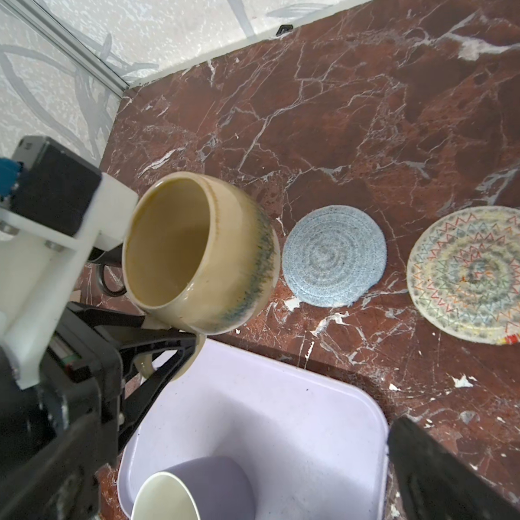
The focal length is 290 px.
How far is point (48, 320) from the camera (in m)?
0.122
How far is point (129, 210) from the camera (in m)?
0.143
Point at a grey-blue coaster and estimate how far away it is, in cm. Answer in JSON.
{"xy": [334, 257], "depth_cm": 30.7}
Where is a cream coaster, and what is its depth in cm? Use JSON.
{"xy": [494, 274], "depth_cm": 23.1}
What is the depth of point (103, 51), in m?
0.654
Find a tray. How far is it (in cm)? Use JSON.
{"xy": [262, 428], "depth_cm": 30.8}
